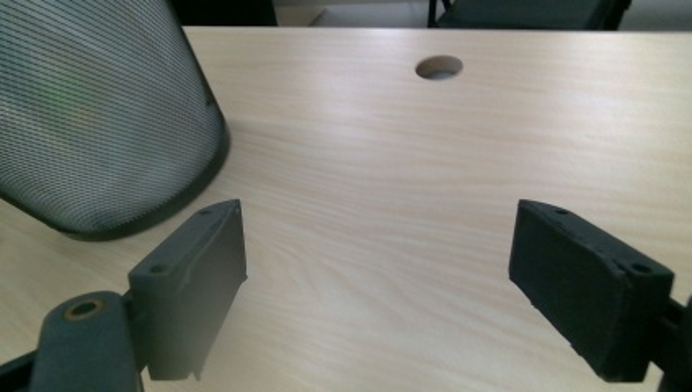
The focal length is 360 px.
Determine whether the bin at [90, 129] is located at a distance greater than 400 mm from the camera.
no

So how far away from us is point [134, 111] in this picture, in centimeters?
25.6 cm

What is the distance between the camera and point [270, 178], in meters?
0.320 m

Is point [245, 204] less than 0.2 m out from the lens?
no

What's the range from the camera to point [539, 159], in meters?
0.273 m

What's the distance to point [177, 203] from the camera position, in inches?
12.3 in

